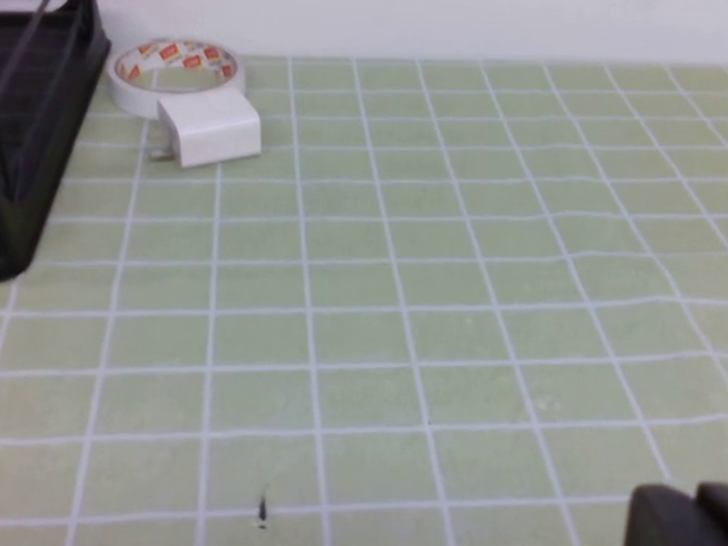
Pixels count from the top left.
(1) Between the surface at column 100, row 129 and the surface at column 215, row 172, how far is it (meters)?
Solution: 0.093 meters or so.
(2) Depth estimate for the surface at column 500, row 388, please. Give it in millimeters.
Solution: Around 412 millimeters.
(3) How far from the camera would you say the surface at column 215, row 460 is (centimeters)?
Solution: Roughly 36.4 centimeters from the viewpoint.
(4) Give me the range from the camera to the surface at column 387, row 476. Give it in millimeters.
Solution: Estimated at 364 millimeters.
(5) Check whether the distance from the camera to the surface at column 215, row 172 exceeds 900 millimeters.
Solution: no
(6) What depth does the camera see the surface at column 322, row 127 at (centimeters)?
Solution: About 60.2 centimeters from the camera.
